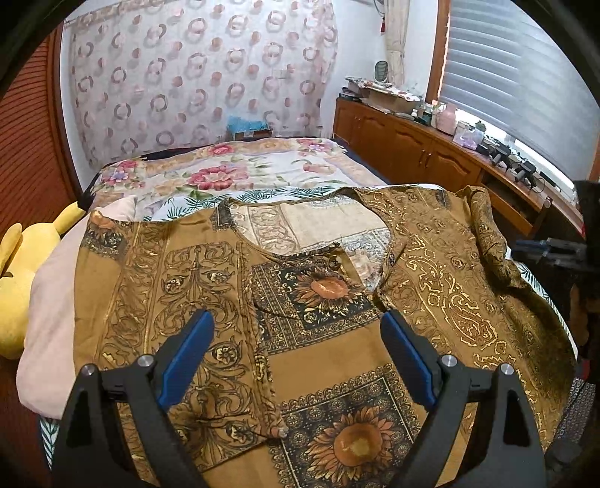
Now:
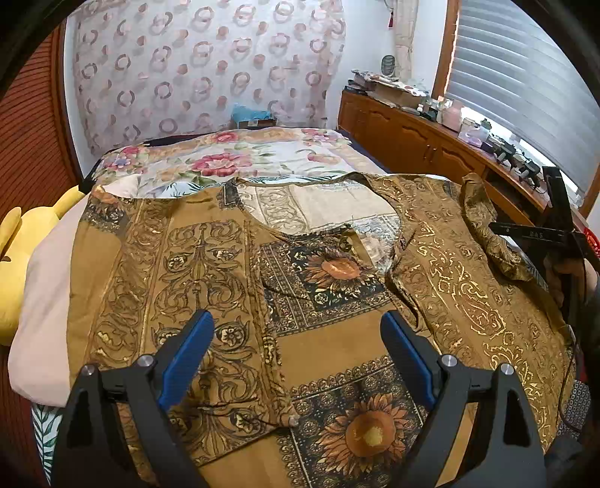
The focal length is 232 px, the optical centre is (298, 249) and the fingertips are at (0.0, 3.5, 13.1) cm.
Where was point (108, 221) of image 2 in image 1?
[107, 247]
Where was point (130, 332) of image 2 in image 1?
[132, 352]
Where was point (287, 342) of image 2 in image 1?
[277, 360]
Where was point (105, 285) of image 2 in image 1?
[108, 309]
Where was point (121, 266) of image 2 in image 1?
[122, 290]
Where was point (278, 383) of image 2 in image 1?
[269, 399]
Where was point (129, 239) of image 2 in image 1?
[128, 263]
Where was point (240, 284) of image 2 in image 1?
[233, 306]
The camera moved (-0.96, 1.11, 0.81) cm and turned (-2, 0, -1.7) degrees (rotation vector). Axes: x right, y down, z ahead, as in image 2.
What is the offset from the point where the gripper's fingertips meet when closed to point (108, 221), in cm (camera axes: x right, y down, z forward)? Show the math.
In image 1: (107, 247)
Lens distortion: too large to triangulate
Depth by eye: about 14.7 cm
Right of the camera: about -16.1 cm
Down from the camera: about -2.4 cm
From the fingertips = (right, down, depth) - fingertips = (-16.1, -2.4, 14.7) - (0.0, 3.5, 13.1) = (-16.1, -5.9, 1.6) cm
Between the fingers? no
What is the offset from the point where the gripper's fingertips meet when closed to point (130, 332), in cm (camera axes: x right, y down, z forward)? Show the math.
In image 1: (132, 352)
Lens distortion: too large to triangulate
Depth by eye: about 11.7 cm
Right of the camera: about -11.2 cm
Down from the camera: about 5.5 cm
From the fingertips = (right, down, depth) - fingertips = (-11.2, 5.5, 11.7) - (0.0, 3.5, 13.1) = (-11.2, 2.0, -1.4) cm
Between the fingers? no
